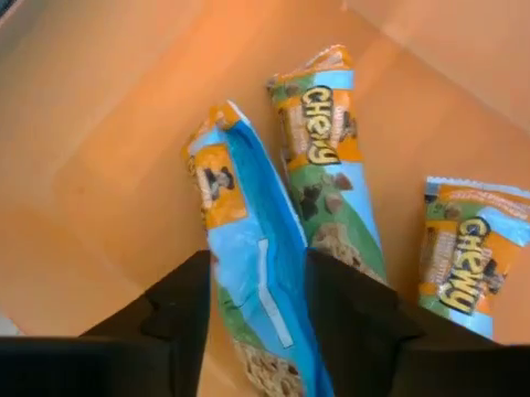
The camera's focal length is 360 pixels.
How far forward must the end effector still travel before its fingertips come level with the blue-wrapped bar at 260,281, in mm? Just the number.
12
